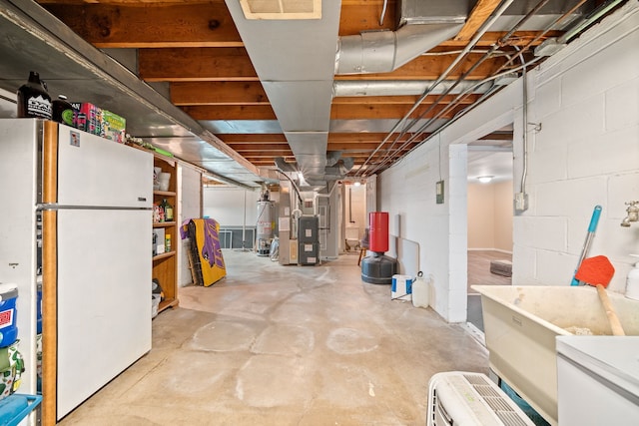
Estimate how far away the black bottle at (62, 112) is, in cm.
155.7
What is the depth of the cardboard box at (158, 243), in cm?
288.7
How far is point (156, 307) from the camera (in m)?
2.831
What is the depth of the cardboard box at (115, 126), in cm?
181.4
